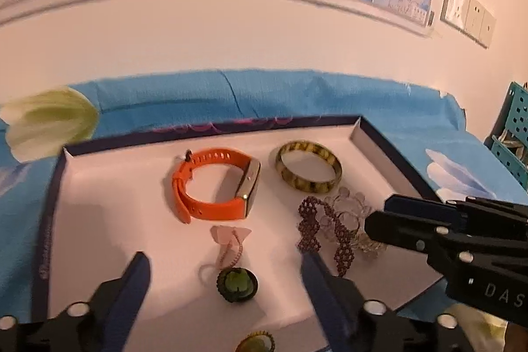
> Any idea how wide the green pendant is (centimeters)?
roughly 2.5 centimeters
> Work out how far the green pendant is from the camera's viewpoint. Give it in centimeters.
Looks like 14.9 centimeters.
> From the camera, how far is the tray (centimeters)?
Somewhere near 16.3 centimeters.
